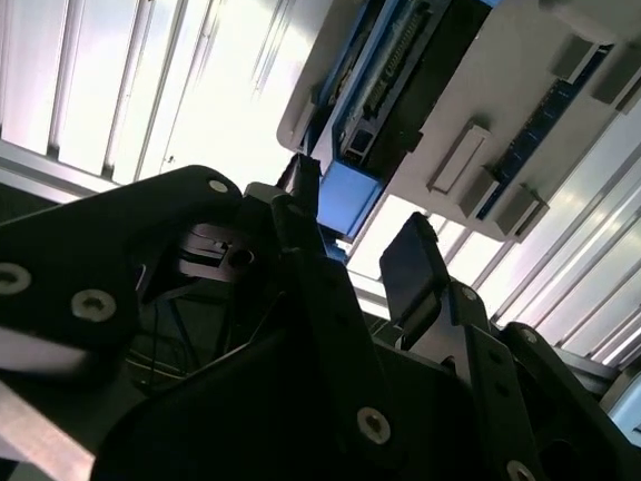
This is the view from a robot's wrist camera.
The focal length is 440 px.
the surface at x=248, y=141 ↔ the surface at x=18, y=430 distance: 27.6 cm
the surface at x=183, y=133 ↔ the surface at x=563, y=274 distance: 33.9 cm
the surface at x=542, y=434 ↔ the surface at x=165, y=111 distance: 29.7 cm
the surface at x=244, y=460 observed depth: 6.2 cm
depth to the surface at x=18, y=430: 6.4 cm
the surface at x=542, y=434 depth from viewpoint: 9.9 cm
